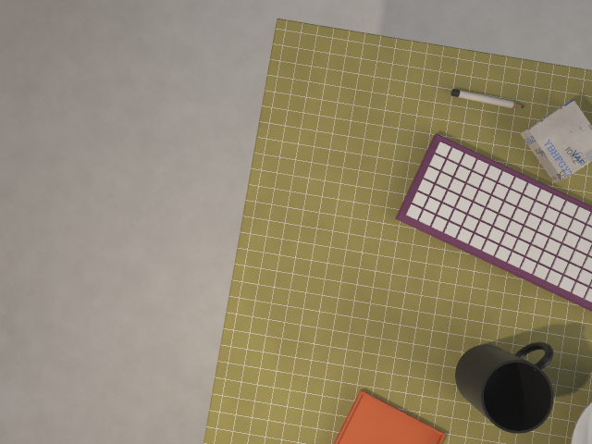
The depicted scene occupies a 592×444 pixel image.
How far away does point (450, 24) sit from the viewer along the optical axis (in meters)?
1.419

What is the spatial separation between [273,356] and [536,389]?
0.339 meters

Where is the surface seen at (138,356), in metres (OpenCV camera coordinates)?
(-0.402, 0.343, 1.375)

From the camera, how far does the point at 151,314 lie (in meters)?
1.380

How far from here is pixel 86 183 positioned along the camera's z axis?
139.7cm

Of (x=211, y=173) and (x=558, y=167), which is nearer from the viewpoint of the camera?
(x=558, y=167)

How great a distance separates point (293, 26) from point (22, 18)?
1.005 meters

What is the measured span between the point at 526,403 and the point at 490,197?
0.271 m

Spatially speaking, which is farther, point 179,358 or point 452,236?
point 179,358

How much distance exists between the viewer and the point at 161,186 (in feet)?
4.583

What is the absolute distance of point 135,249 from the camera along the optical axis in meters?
1.389

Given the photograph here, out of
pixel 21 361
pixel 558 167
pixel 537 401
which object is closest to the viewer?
pixel 537 401

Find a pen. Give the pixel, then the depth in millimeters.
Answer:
[485, 99], 749 millimeters

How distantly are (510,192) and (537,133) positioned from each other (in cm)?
8.7

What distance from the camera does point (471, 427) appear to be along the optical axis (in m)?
0.736

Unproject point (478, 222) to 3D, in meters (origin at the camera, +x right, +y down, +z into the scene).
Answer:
(0.249, 0.001, 0.736)

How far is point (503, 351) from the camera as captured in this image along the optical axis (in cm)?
69.7

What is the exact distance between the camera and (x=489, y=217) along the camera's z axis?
73.3 cm
